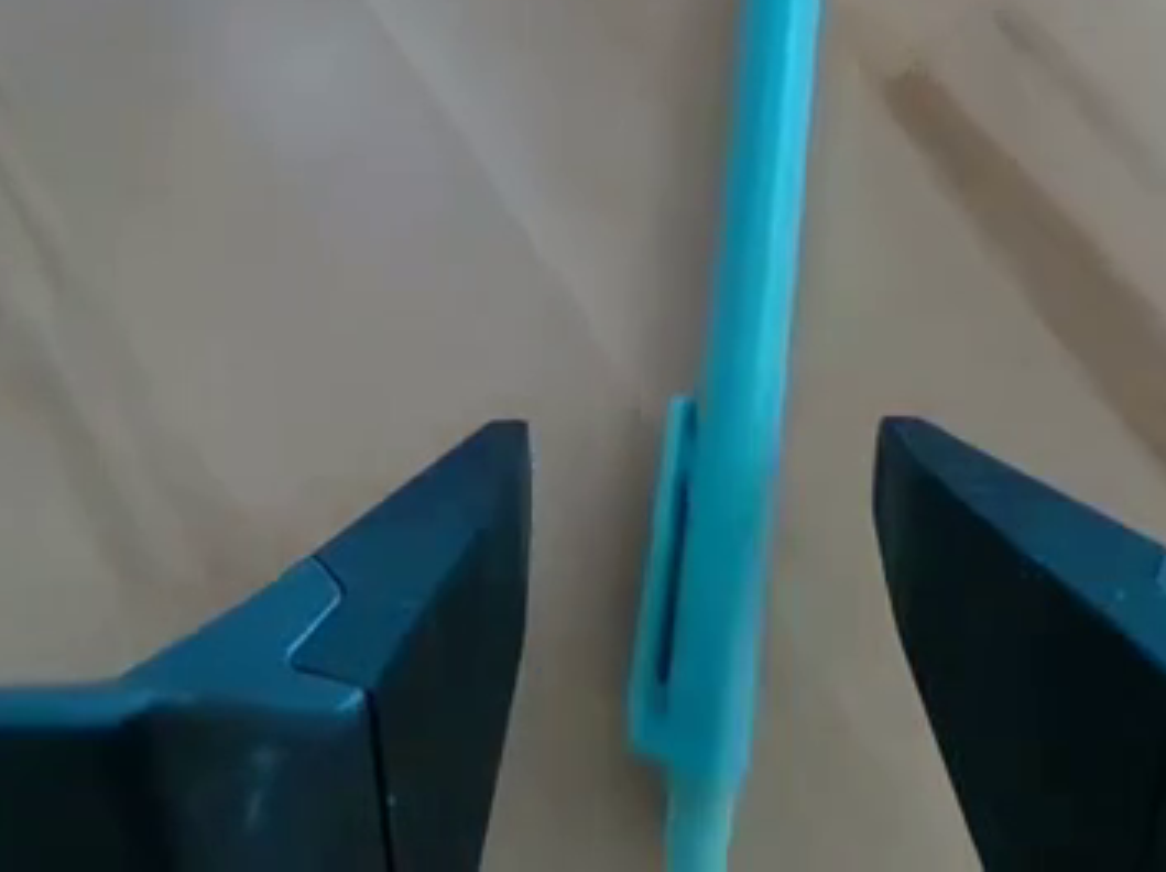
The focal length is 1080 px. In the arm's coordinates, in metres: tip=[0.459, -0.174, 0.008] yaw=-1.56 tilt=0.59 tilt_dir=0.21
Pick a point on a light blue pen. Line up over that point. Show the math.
Light blue pen: at (758, 249)
Going straight down, the gripper lands at: (720, 464)
Gap right in the image ~ 0.005 m
Gap up in the image ~ 0.024 m
Image right, in the arm's axes = (cos(yaw), sin(yaw)) = (cos(-1.56), sin(-1.56)) = (0.011, -1.000)
Image up, in the arm's axes = (-sin(yaw), cos(yaw)) = (1.000, 0.011)
Move = gap right * image right + gap up * image up = 0.005 * (0.011, -1.000) + 0.024 * (1.000, 0.011) = (0.024, -0.005) m
New position = tip + move = (0.459, -0.174) + (0.024, -0.005) = (0.483, -0.179) m
Distance to move = sqrt(0.024**2 + (-0.005)**2) = 0.025 m
Lined up to begin with (within 0.02 m)? 0.025 >= 0.02, so no
